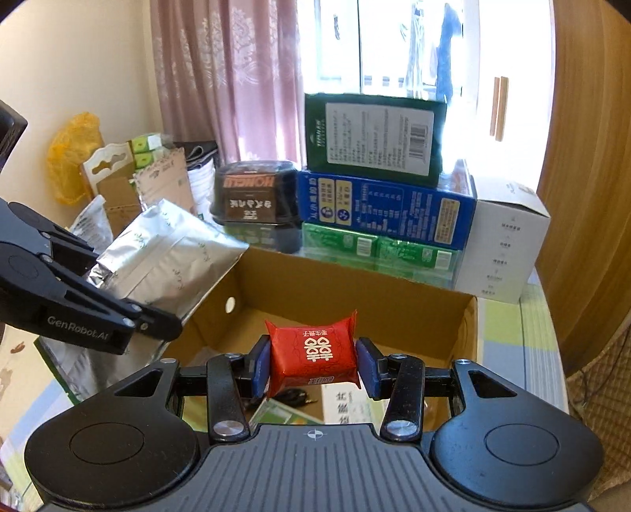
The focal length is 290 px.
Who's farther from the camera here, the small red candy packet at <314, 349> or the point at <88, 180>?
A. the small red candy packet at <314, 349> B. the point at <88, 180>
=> B.
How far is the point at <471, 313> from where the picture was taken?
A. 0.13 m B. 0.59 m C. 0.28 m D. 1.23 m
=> C.
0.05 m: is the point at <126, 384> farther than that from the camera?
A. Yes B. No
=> A.
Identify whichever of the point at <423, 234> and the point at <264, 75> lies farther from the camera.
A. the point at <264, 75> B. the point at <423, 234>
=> A.
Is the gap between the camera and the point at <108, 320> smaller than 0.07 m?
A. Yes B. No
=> B.
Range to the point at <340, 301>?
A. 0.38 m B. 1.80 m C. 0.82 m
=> A.
